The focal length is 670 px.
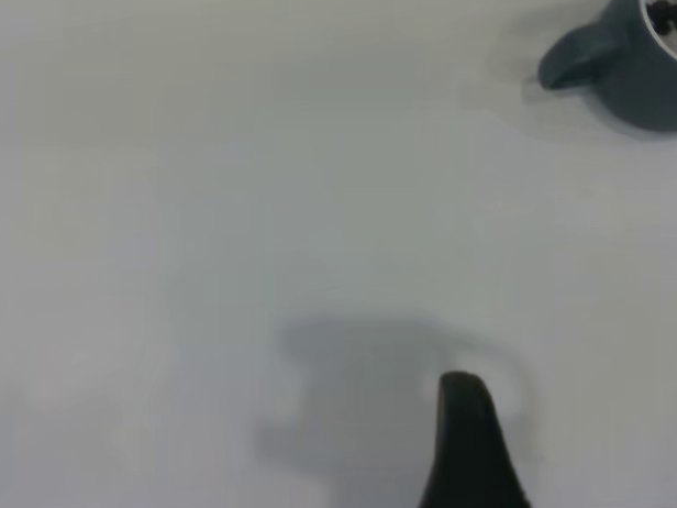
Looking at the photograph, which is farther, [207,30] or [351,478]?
[207,30]

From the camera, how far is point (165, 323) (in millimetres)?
429

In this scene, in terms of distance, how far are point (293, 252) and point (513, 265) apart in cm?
13.7

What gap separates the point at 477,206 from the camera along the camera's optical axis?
1.375ft

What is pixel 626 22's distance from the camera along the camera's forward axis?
347 millimetres

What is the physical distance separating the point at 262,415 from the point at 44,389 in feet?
0.457

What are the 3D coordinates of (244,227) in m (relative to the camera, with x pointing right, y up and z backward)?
(-0.060, 0.017, -0.431)

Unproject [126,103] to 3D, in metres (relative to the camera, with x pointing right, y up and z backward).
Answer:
(-0.138, 0.098, -0.449)

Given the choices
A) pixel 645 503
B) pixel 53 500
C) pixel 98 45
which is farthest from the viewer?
pixel 98 45

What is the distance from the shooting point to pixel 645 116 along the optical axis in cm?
39.4

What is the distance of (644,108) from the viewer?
38.5 cm

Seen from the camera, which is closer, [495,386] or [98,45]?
[495,386]

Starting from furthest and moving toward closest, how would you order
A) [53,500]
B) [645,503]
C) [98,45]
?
[98,45]
[53,500]
[645,503]

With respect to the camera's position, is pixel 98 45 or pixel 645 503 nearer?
pixel 645 503

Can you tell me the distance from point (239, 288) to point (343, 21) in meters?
0.186

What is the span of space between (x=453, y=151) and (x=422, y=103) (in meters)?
0.037

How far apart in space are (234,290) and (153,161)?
101 mm

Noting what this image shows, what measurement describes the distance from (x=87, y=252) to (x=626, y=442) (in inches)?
13.85

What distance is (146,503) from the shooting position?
41.7cm

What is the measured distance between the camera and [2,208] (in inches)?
17.63

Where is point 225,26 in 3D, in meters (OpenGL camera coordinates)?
(-0.074, 0.149, -0.450)

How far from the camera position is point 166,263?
433 mm

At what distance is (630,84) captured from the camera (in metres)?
0.373
